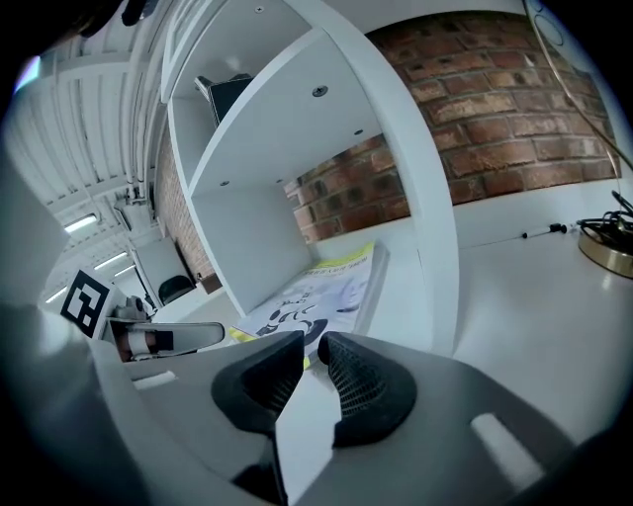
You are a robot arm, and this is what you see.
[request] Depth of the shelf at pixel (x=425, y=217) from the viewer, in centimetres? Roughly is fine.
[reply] 6 cm.
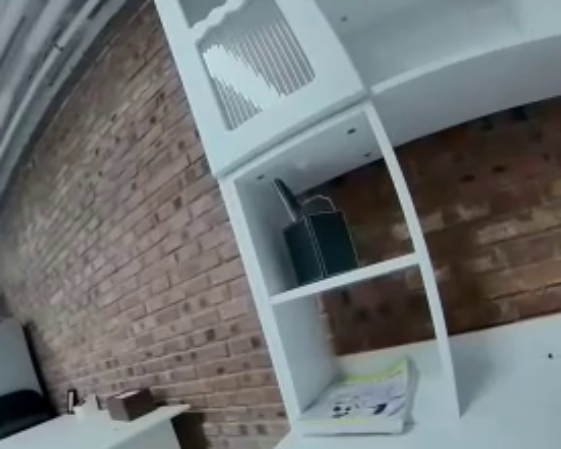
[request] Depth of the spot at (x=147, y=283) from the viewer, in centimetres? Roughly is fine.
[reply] 112 cm.
